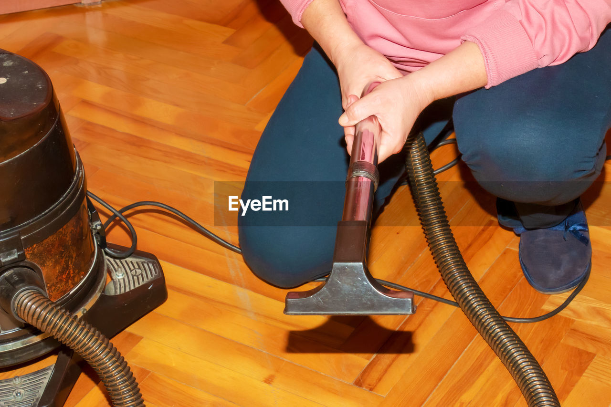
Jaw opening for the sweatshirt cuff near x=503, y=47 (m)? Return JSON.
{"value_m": 0.09}
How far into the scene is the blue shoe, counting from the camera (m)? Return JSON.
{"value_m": 1.69}
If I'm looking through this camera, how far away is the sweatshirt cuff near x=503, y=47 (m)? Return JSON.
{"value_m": 1.45}
